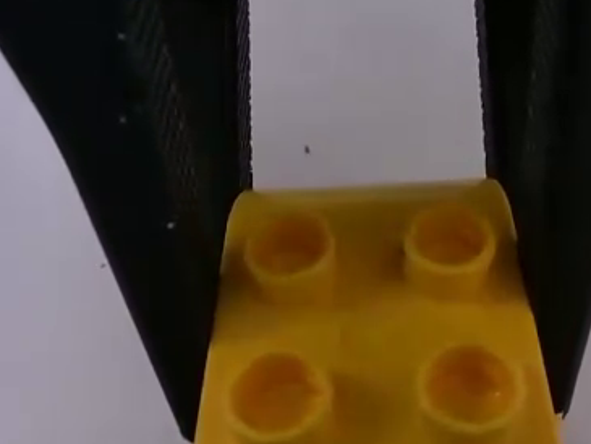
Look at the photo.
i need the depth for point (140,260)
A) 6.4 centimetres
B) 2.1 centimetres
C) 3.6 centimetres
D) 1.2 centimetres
A)
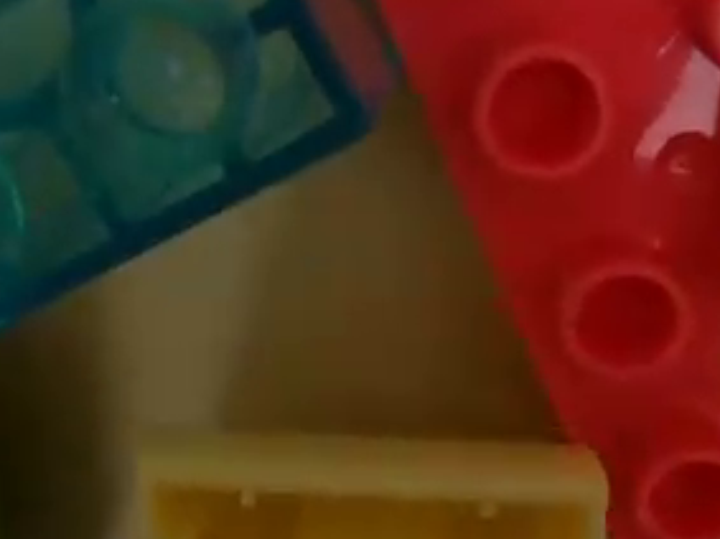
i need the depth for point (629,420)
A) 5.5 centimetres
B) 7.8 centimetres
B)
